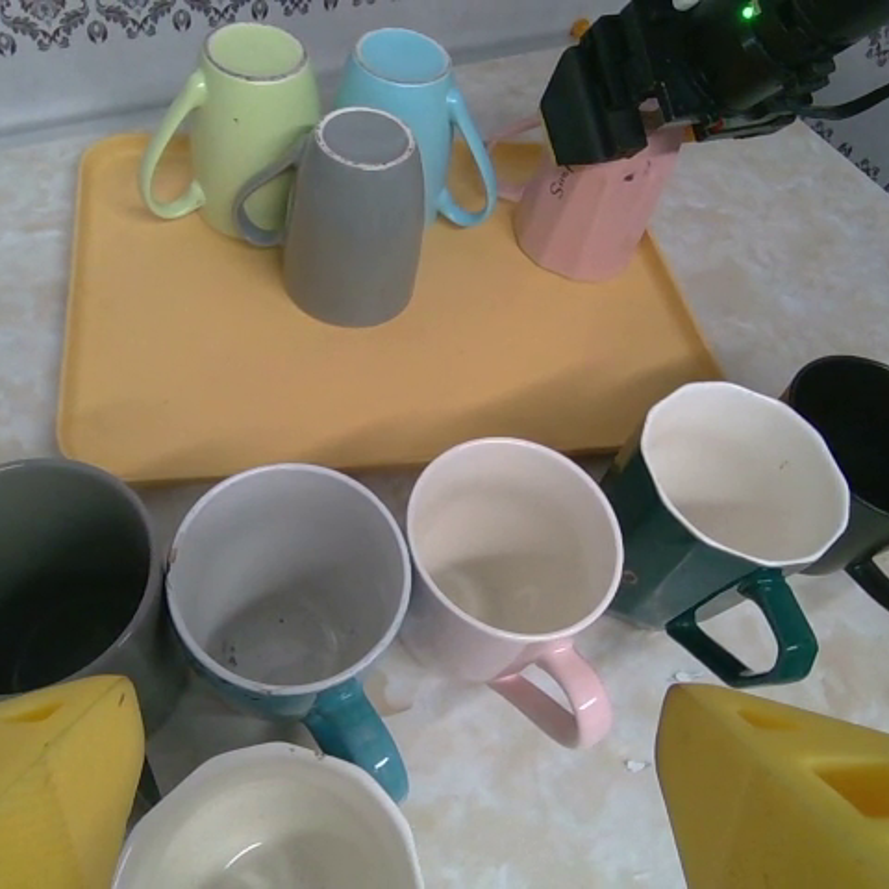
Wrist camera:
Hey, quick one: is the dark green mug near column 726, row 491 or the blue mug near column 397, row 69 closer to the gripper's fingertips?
The dark green mug.

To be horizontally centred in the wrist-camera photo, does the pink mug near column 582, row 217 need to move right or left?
Left.

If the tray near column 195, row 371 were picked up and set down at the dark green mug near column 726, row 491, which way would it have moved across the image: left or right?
Right.

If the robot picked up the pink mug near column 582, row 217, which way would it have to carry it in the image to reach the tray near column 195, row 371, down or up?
Down.

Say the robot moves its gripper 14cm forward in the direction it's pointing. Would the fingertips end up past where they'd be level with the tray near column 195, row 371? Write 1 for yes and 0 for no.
0

